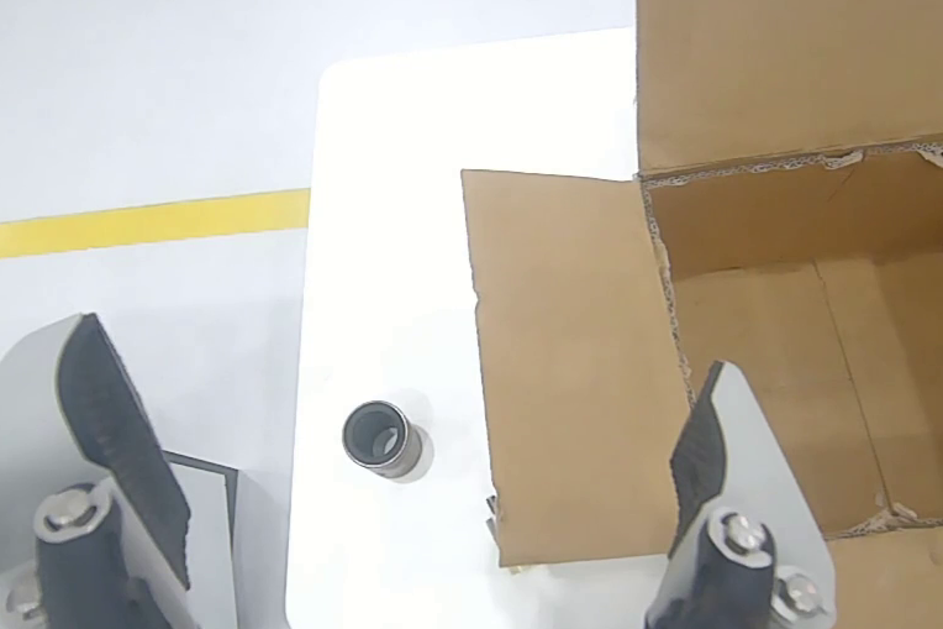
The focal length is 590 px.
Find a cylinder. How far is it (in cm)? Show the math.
Pixel: (383, 440)
Edges: (361, 465), (406, 416)
Size in the image = √((406 - 361)² + (465 - 416)²) = 67 px
Real size ≈ 4.9 cm
Distance from the camera = focal length · real size / size in the image = 590 · 4.9 / 67 = 43.1 cm
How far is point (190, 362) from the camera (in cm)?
122.7
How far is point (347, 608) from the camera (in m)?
0.473
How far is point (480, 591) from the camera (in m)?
0.464
